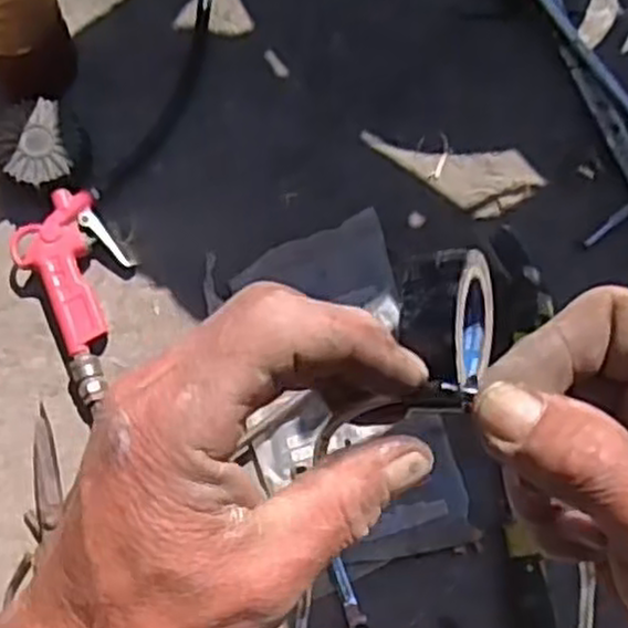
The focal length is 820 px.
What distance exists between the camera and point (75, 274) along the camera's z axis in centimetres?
64.7

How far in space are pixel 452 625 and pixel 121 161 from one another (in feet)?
1.48

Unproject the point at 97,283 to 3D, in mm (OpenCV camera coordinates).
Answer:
(-174, -22, 657)

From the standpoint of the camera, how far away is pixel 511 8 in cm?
71.9

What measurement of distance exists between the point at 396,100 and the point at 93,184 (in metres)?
0.25

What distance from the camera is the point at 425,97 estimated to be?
70.9 cm

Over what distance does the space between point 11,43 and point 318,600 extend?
479mm

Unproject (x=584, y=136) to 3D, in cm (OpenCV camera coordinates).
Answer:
(21.0, -13.3, 69.8)

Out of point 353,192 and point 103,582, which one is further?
point 353,192

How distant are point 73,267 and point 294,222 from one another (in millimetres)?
181

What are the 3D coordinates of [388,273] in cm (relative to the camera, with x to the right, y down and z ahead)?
(5.6, -2.7, 65.8)

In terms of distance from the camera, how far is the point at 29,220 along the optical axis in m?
0.68

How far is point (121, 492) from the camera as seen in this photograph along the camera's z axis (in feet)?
0.68

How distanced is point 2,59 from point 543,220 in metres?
0.45

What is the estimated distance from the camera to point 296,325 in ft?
0.69

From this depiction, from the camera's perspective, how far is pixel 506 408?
8.81 inches

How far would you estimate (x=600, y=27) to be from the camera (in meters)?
0.73

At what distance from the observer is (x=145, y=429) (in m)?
0.21

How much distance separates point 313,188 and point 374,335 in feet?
1.59
